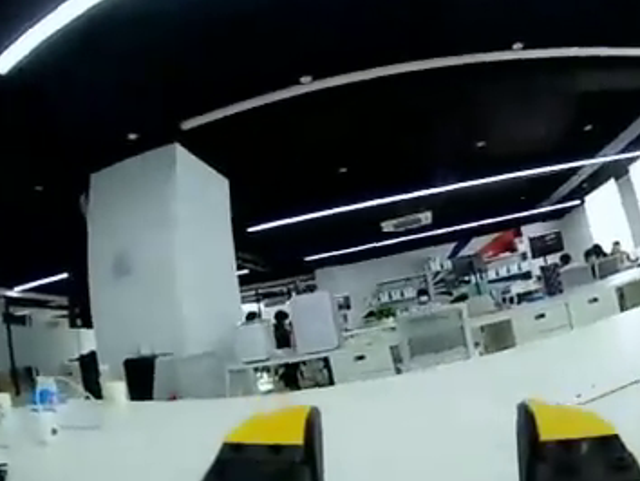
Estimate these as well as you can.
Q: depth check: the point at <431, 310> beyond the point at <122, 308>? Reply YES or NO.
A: NO
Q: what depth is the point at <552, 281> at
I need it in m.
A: 2.85 meters
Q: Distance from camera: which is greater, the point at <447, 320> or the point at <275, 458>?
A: the point at <447, 320>
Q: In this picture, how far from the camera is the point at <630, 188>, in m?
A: 4.17 meters
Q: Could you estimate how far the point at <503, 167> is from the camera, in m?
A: 4.43 meters
